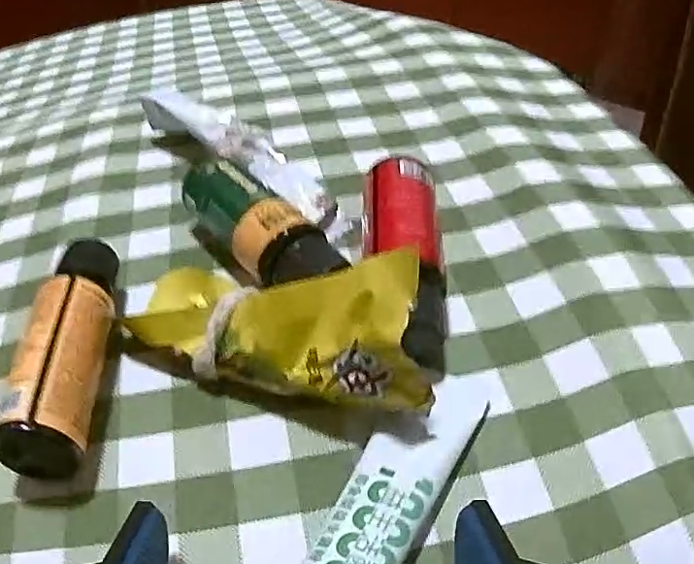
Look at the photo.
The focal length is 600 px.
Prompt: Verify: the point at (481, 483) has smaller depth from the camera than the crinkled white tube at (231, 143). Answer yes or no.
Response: yes

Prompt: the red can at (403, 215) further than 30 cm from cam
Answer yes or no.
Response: no

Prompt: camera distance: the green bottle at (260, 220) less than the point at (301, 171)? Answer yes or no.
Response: yes

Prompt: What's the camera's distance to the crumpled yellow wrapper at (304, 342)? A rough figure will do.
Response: I'd say 14 cm.

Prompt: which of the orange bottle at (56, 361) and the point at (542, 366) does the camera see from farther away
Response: It would be the point at (542, 366).

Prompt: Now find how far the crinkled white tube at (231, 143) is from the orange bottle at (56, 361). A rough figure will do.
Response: About 11 cm.

